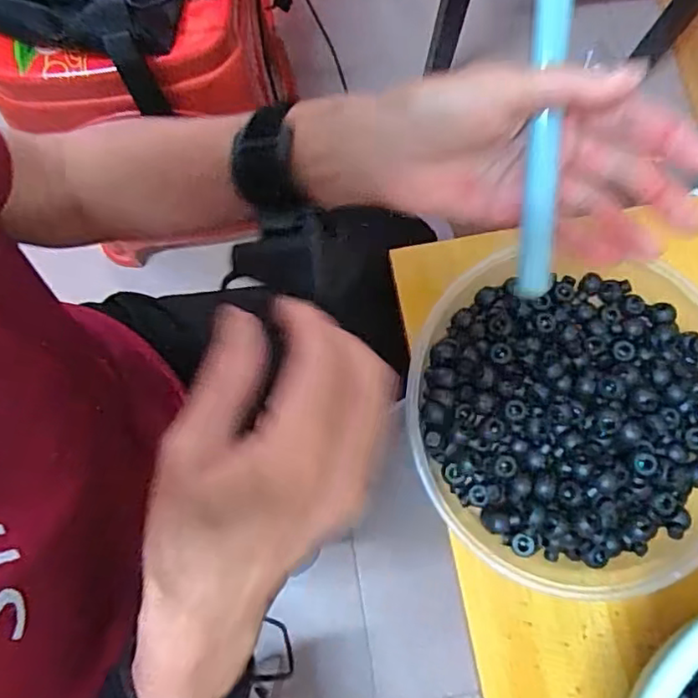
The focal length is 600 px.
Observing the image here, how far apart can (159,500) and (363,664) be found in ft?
2.556

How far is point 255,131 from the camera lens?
28.6 cm

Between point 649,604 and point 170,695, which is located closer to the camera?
point 170,695

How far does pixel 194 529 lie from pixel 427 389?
0.223m

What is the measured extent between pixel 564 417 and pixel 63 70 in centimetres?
52.6

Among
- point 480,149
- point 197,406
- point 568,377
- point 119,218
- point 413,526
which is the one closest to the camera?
point 197,406

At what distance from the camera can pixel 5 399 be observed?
27.9 cm

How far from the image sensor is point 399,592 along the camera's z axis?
34.45 inches

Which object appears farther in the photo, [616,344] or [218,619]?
[616,344]

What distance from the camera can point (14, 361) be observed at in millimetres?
293

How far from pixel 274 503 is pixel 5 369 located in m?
0.161

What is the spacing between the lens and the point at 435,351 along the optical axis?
408mm

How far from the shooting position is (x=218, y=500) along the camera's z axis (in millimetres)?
213

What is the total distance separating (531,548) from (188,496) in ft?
0.854

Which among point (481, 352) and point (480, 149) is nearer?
point (480, 149)

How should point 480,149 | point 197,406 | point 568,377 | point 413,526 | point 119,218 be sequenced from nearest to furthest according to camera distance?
point 197,406
point 480,149
point 119,218
point 568,377
point 413,526

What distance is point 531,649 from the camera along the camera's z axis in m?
0.415

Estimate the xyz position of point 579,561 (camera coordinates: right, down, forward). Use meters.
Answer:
(0.153, 0.140, 0.408)

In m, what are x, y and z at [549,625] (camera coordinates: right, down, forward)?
(0.135, 0.184, 0.415)

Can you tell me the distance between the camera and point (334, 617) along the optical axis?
88.8 centimetres

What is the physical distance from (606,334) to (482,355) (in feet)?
0.294

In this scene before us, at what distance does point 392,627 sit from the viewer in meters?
0.882

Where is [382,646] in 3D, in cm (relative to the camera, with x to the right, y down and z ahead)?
(4.9, 42.0, 88.6)
